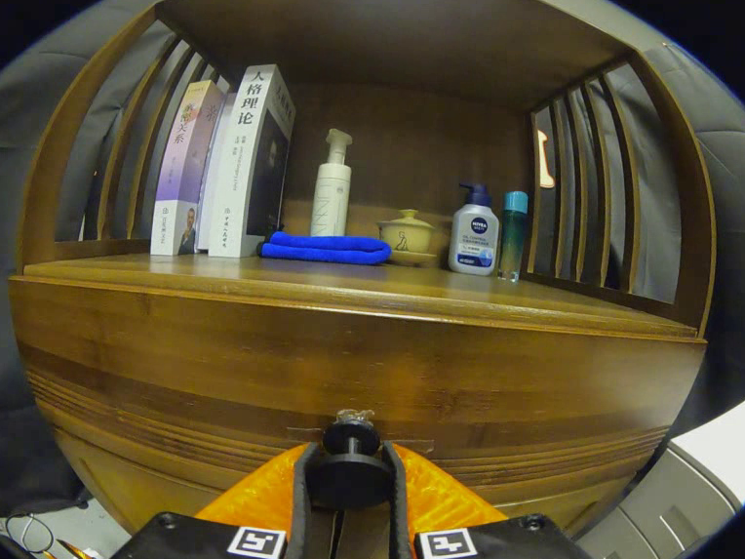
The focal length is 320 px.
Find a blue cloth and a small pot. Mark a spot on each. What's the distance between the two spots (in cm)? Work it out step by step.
Blue cloth: pixel (348, 251), depth ≈ 32.4 cm
Small pot: pixel (405, 231), depth ≈ 37.6 cm
Difference in the image plane ≈ 8.0 cm
Depth difference = 37.6 - 32.4 = 5.2 cm
Distance = sqrt(difference in the image plane^2 + depth difference^2) = sqrt(8.0^2 + 5.2^2) = 9.5 cm
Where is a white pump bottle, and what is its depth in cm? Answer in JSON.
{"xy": [332, 173], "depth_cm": 34.9}
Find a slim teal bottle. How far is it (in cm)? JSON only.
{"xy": [518, 199], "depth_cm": 36.0}
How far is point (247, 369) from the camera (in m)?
0.146
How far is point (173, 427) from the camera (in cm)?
15.1
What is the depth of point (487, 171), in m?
0.435
